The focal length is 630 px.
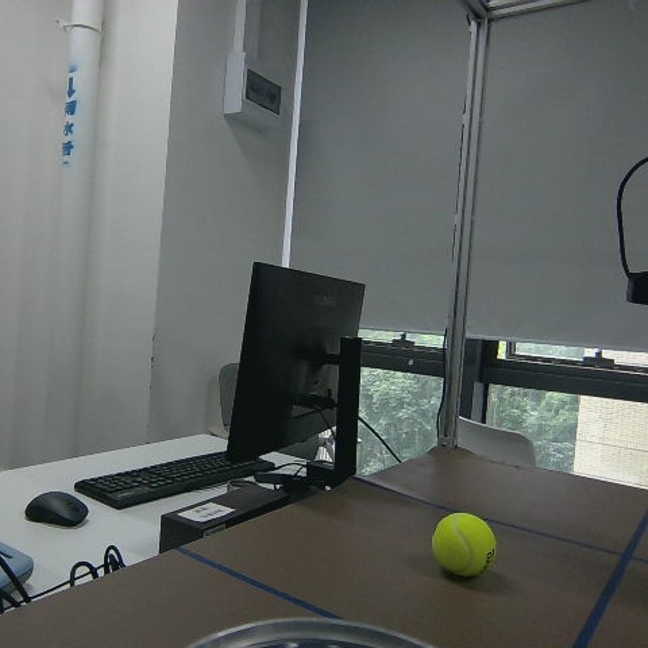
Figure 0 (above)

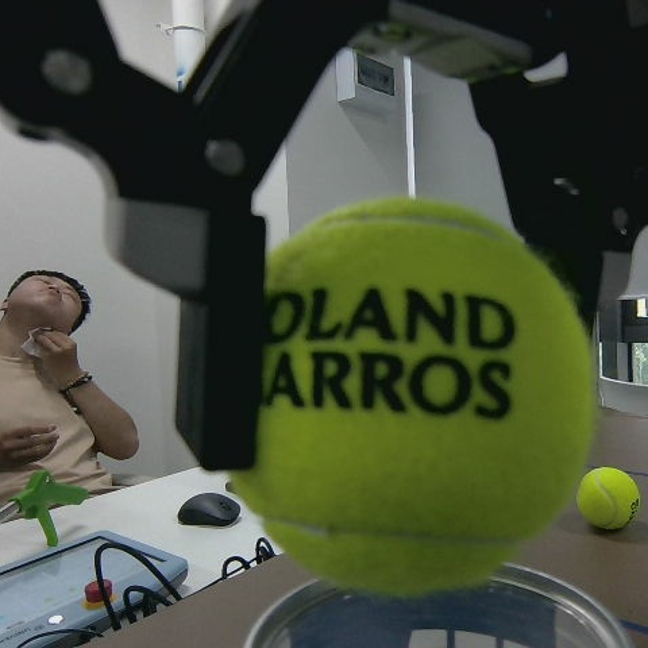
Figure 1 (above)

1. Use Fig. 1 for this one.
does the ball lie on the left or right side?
right
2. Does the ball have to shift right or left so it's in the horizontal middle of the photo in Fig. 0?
left
